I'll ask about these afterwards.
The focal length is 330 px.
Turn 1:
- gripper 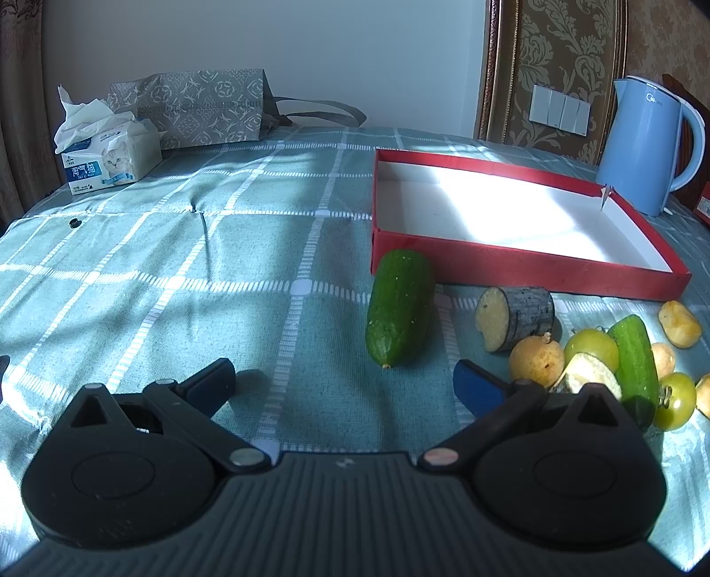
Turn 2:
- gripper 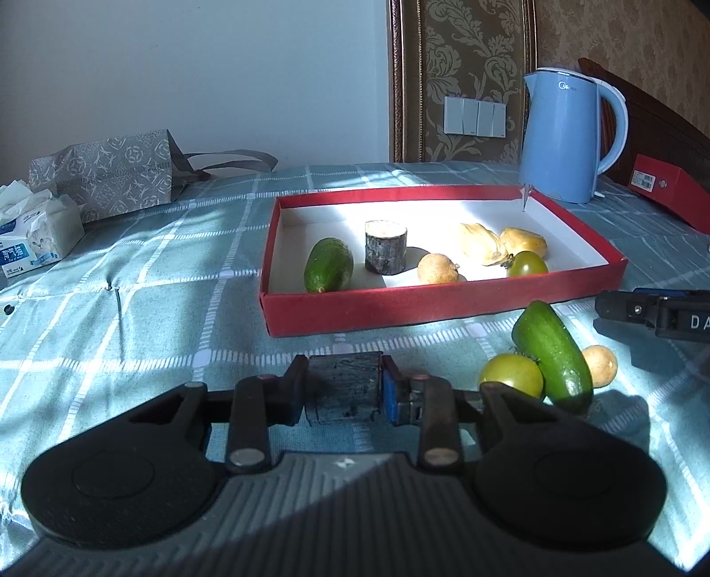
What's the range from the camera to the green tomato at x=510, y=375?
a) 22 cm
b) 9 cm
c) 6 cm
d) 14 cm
d
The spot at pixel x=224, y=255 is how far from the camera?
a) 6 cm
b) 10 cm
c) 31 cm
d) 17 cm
c
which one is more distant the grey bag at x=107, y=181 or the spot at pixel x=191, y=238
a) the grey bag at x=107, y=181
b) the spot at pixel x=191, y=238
a
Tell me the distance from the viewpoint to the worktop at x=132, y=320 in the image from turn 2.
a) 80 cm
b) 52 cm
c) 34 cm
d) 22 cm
d
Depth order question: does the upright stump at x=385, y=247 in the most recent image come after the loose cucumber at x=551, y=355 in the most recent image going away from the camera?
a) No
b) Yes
b
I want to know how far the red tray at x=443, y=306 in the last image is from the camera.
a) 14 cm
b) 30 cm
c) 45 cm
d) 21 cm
d
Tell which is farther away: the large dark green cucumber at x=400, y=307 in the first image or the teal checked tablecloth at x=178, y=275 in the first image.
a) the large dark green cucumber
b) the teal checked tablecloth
b
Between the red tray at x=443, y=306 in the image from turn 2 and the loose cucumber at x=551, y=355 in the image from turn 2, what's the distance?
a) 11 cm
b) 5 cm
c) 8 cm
c
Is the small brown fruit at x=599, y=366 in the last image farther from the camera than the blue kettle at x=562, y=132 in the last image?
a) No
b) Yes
a
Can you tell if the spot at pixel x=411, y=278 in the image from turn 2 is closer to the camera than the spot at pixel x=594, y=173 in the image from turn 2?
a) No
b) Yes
b
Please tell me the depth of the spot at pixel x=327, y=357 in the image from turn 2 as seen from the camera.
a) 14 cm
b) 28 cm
a
